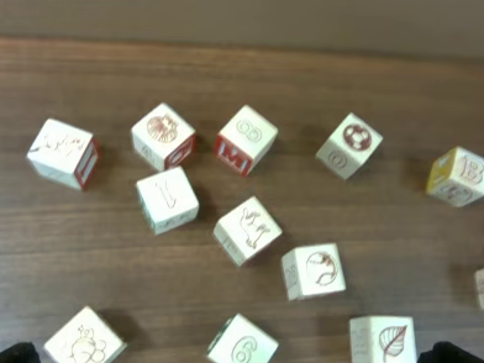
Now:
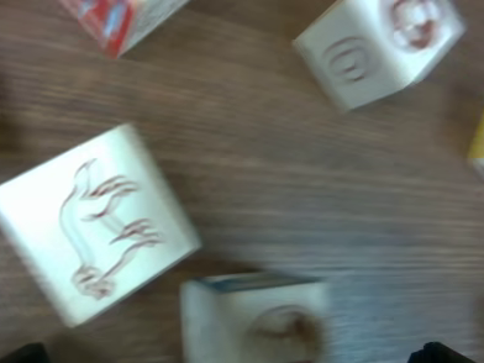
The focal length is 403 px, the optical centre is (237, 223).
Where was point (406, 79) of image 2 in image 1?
[360, 163]
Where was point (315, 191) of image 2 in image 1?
[336, 218]
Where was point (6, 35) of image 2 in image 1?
[207, 177]
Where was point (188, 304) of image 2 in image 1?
[284, 266]
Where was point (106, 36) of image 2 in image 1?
[240, 171]
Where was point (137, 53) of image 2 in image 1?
[251, 174]
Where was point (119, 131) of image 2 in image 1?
[252, 198]
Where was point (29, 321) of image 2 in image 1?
[225, 275]
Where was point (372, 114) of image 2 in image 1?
[361, 179]
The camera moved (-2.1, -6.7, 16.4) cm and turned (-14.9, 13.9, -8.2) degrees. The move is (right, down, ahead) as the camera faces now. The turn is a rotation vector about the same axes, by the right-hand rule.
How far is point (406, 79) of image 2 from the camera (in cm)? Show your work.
In image 1: (360, 163)
Lens distortion: small
With the camera's turn undone = (360, 163) rotated by (14.9, -13.9, 8.2) degrees = (278, 67)
Shift in x = 278 − 406 = -128 px
Pixels from centre = 278 − 237 = 41 px
Depth = (focal length × move right − pixels from centre × move ahead) / shift = (403 × (-2.1) − 41 × 16.4) / (-128) = (-846.3 − 672.4) / (-128) = -1518.7 / (-128) = 11.9 cm
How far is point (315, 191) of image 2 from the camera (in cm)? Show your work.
In image 1: (336, 218)
Lens distortion: small
With the camera's turn undone = (336, 218) rotated by (14.9, -13.9, 8.2) degrees = (245, 120)
Shift in y = 120 − 191 = -71 px
Pixels from centre = 120 − 223 = -103 px
Depth = (focal length × move down − pixels from centre × move ahead) / shift = (403 × (-6.7) − (-103) × 16.4) / (-71) = (-2700.1 − (-1689.2)) / (-71) = -1010.9 / (-71) = 14.2 cm
